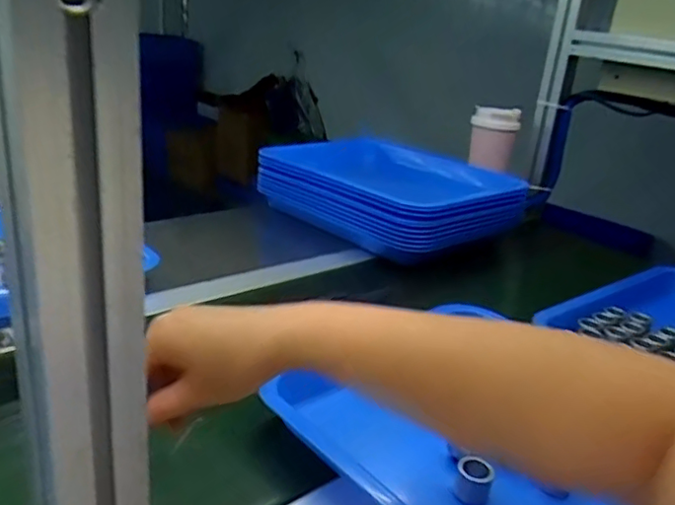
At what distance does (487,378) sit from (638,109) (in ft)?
2.937

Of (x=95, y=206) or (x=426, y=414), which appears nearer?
(x=95, y=206)

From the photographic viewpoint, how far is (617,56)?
3.120 feet

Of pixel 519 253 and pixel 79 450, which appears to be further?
pixel 519 253

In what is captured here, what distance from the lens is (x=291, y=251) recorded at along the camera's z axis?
1.010 metres

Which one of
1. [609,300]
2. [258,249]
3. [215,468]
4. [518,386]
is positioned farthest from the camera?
[258,249]

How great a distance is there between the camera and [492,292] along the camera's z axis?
1190 mm

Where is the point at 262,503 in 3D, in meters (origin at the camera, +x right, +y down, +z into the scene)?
(-0.056, 0.186, 0.448)

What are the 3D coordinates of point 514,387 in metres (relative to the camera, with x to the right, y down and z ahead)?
(0.098, 0.074, 0.334)

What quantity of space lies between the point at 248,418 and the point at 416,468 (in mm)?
132

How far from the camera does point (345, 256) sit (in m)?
0.925

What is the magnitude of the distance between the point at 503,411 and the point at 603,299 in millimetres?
447

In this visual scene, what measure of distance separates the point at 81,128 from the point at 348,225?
2.384 ft

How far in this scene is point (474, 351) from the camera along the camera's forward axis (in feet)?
1.105

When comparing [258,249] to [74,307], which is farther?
[258,249]

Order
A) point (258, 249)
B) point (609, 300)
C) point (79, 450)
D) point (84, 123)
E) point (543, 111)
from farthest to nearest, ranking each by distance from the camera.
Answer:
1. point (543, 111)
2. point (258, 249)
3. point (609, 300)
4. point (79, 450)
5. point (84, 123)

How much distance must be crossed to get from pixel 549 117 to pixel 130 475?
1023mm

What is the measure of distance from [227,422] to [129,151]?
29.1 cm

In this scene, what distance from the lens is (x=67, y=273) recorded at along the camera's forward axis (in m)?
0.219

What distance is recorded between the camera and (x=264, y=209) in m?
1.030

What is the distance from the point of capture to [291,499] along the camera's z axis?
445 millimetres

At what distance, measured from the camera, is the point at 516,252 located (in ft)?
3.660

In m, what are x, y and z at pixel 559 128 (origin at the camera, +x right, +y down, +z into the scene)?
(0.400, -0.223, 1.092)
